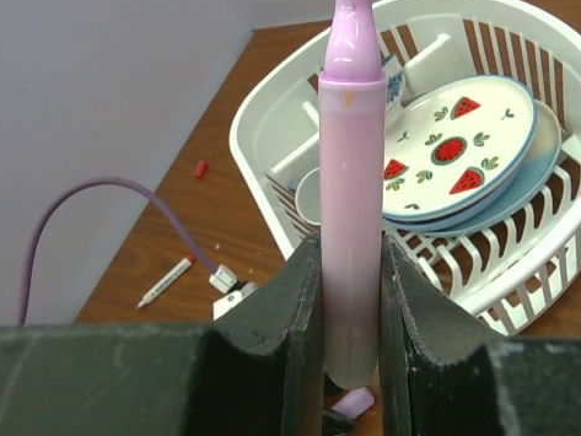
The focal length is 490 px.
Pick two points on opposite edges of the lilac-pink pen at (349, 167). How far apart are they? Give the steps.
Real size ≈ 1.4 cm
Edges: (321, 167), (382, 167)
Size in pixels = 382 - 321 = 61 px
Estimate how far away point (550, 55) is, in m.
0.462
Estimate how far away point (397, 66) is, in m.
0.543
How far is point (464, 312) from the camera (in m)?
0.089
